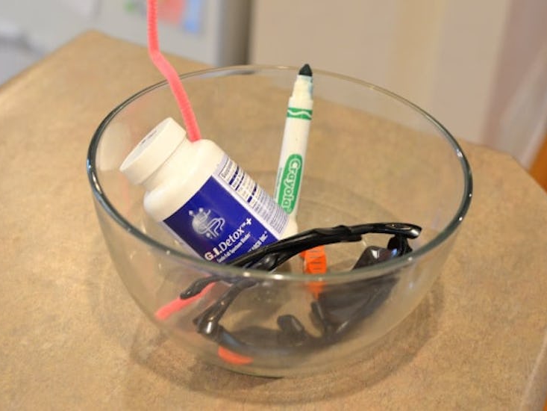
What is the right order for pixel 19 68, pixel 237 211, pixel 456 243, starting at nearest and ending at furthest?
pixel 237 211
pixel 456 243
pixel 19 68

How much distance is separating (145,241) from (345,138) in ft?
0.99

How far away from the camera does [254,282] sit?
0.38 m

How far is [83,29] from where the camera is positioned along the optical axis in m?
1.47

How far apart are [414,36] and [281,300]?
92 cm

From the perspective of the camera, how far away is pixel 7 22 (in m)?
1.53

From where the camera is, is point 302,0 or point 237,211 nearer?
point 237,211

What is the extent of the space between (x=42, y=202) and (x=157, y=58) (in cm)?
17

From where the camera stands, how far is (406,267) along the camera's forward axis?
1.30ft

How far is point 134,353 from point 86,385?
0.04 metres

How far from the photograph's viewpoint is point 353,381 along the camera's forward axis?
449 mm

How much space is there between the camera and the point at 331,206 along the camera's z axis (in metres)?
0.59

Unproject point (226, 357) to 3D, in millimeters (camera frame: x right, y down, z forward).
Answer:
(-27, 88, 428)

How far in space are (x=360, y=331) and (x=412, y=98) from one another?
3.00ft

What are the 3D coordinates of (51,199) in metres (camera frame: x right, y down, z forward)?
(-0.17, 0.00, 0.57)

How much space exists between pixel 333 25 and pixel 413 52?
0.14 meters

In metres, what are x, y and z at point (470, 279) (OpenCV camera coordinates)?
(0.14, 0.05, 0.53)

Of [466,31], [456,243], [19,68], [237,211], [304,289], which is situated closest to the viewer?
[304,289]

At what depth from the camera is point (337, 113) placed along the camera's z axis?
2.16 feet

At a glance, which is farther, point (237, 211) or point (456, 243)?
point (456, 243)

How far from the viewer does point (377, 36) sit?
1.22 meters

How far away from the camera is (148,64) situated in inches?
29.3

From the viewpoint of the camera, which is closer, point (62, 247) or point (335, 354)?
point (335, 354)
